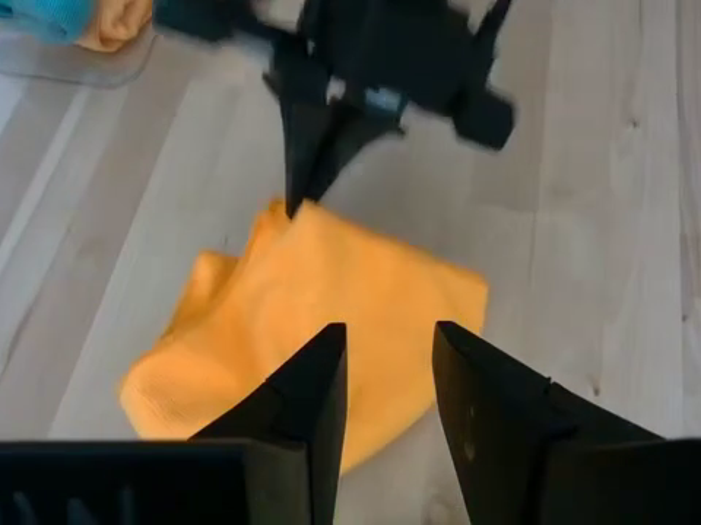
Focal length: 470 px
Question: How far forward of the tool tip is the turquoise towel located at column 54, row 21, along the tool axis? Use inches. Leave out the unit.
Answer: 11.9

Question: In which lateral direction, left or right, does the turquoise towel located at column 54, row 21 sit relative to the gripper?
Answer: left

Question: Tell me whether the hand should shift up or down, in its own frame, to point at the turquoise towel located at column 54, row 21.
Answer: up

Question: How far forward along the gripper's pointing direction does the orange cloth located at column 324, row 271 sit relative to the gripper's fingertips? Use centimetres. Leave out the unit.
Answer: 19.1

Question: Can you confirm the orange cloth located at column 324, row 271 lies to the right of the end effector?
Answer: No

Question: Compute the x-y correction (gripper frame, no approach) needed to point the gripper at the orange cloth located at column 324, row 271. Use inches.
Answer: 0.9 left; 2.1 down

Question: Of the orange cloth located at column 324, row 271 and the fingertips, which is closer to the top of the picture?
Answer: The orange cloth located at column 324, row 271

